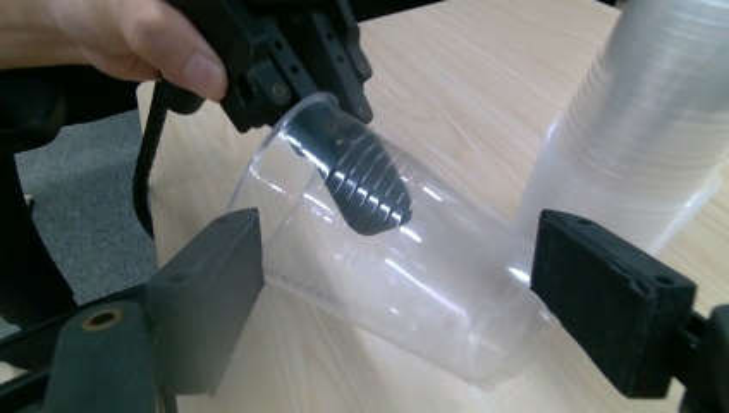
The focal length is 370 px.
<question>Estimate the camera's range to the surface at <492, 50>. (in inches) Reply in plain English.</question>
<answer>Seen from the camera, the surface at <492, 50> lies at a depth of 17.0 inches.</answer>
<question>depth of the surface at <365, 360>
(in inches) Reply in plain English.</question>
<answer>The distance from the camera to the surface at <365, 360> comes out to 8.1 inches.</answer>
<question>What's the distance from my viewpoint to the surface at <370, 217>? (in inches) Reply in plain English.</question>
<answer>The camera is separated from the surface at <370, 217> by 4.7 inches.</answer>
<question>What's the camera depth reading for the surface at <315, 363>? (in inches) Reply in plain English.</question>
<answer>The surface at <315, 363> sits 8.1 inches from the camera.</answer>
